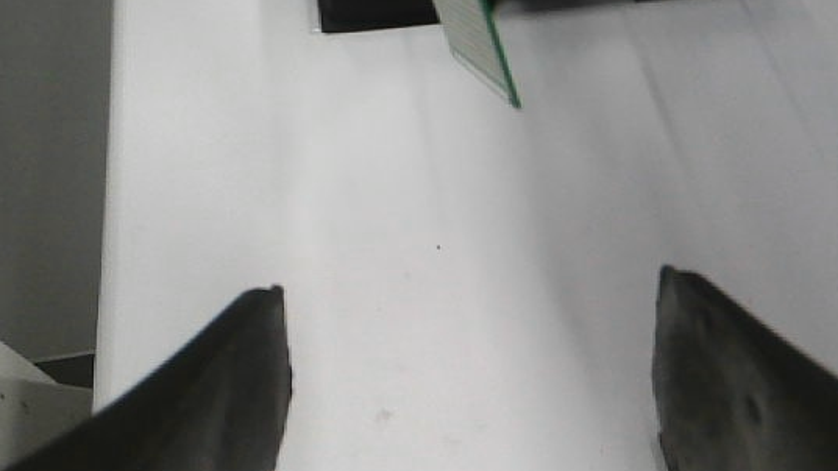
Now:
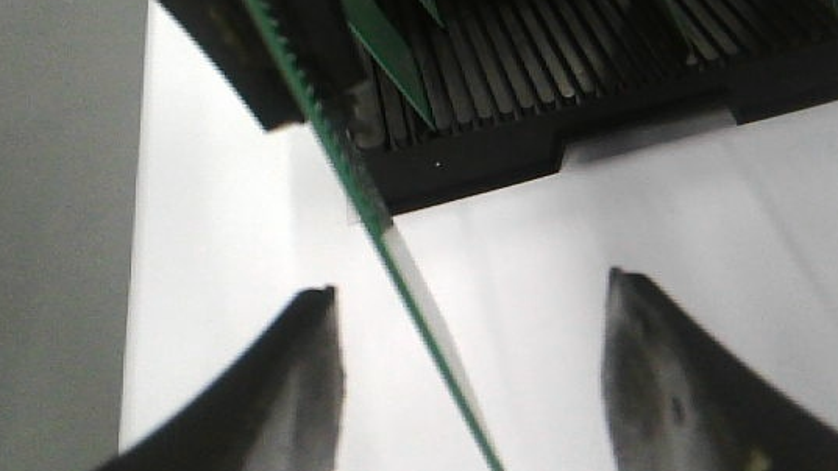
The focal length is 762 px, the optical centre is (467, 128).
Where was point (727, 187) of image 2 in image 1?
[618, 47]
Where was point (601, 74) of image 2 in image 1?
out of view
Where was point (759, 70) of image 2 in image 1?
out of view
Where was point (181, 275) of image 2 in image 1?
[159, 55]
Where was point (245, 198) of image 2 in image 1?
[216, 0]
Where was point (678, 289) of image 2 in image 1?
[569, 116]
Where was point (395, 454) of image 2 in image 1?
[341, 207]
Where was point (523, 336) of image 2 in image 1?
[447, 136]
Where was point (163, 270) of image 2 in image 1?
[141, 49]
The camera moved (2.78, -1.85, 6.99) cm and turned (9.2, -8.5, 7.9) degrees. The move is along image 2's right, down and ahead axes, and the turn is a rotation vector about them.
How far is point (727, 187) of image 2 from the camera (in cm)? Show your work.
Match in image 1: (618, 47)
Lens distortion: small
Corrected for the turn = (618, 47) rotated by (-9.2, 8.5, -7.9) degrees = (734, 140)
Shift in y = 140 - 187 = -47 px
Pixels from centre = 140 - 128 = 12 px
Depth = (focal length * move down - pixels from centre * move ahead) / shift = (762 * (-1.85) - 12 * 6.99) / (-47) = (-1409.7 - 83.88) / (-47) = -1493.58 / (-47) = 31.8 cm
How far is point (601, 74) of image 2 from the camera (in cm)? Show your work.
Match in image 1: out of view, so can't triangulate
Depth ~ 33.6 cm
